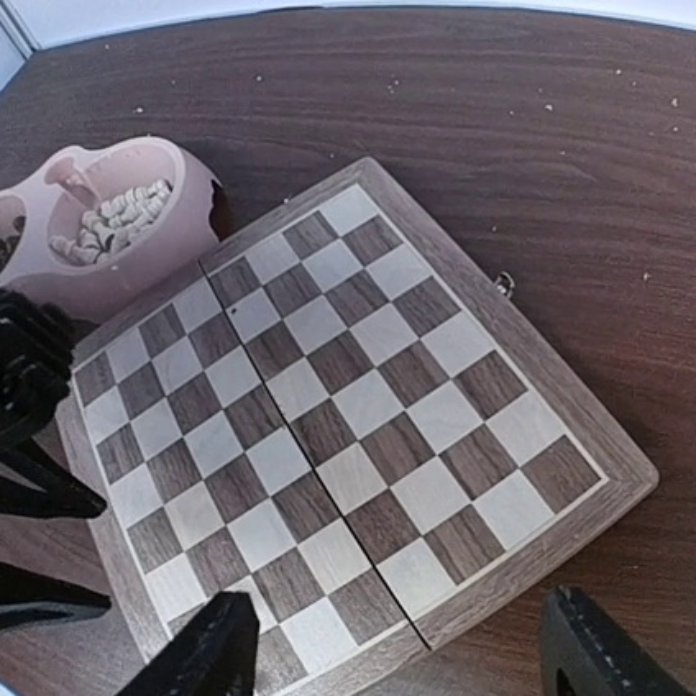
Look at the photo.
Prompt: How far left or right should I steer the arm to line up with the checkered wooden chessboard near [320, 435]? Tell me briefly.
Response: That's 3.9 centimetres left.

Prompt: How far does the hand need to go straight ahead to be even with the checkered wooden chessboard near [320, 435]? Tell me briefly.
Response: 18.3 centimetres or so.

